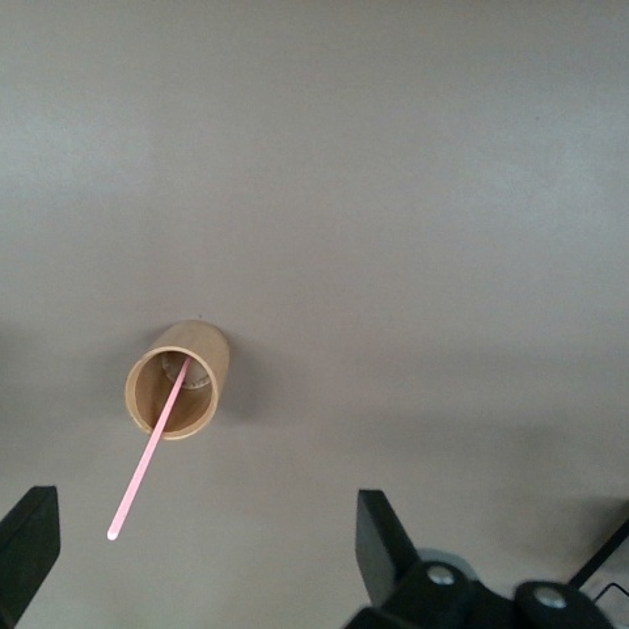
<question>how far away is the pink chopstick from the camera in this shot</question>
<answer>37.1 centimetres</answer>
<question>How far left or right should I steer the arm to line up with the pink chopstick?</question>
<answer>Left: 7.9 centimetres</answer>
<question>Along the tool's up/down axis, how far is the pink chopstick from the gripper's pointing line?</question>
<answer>Down: 10.7 centimetres</answer>
